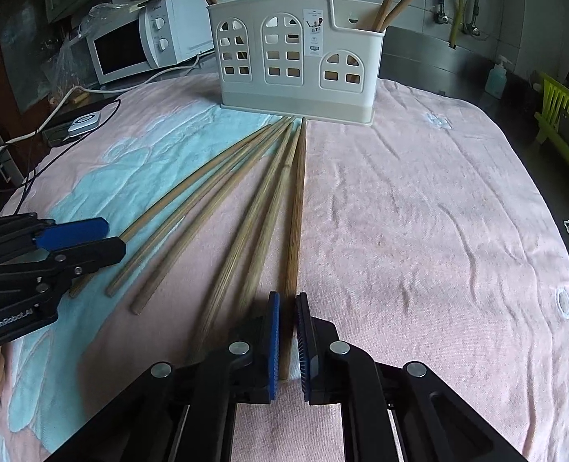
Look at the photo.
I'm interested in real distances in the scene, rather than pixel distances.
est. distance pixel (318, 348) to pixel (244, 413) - 5.3 cm.
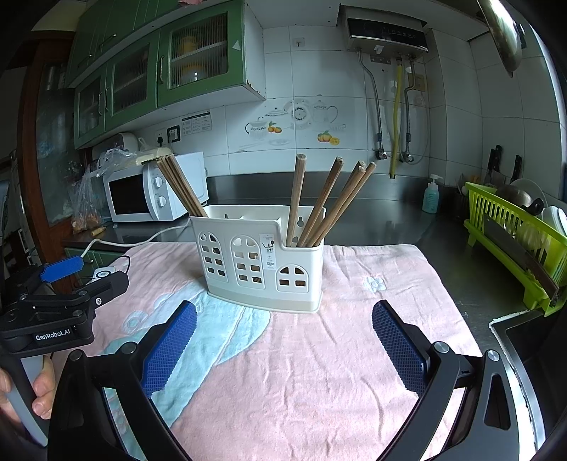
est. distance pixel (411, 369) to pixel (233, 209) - 32.4 cm.
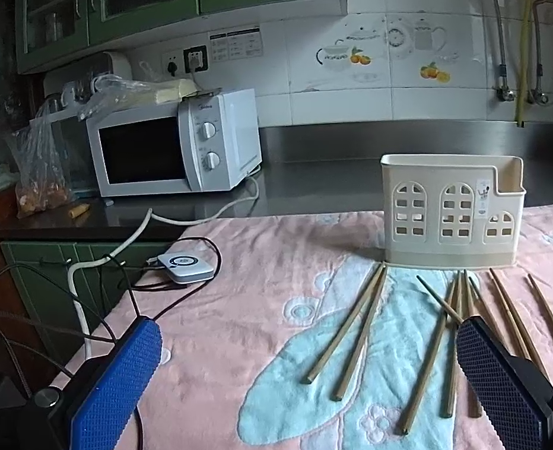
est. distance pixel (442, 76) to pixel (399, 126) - 22.6 cm.
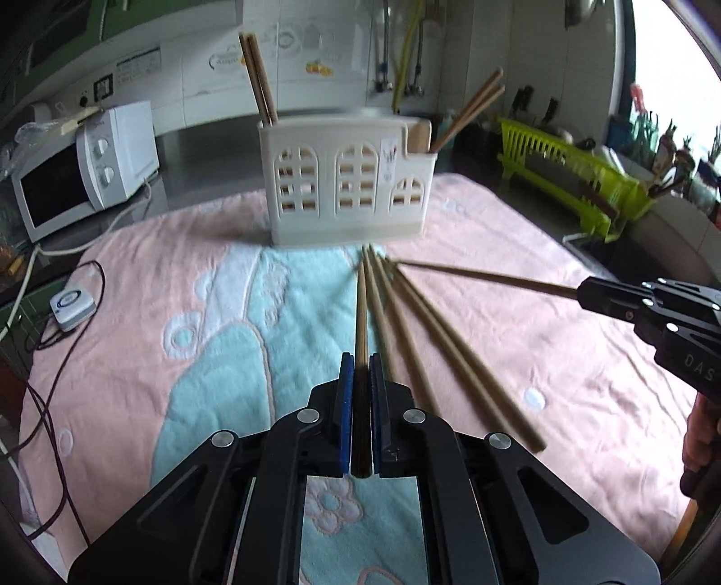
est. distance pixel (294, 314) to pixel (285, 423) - 16.5 cm.
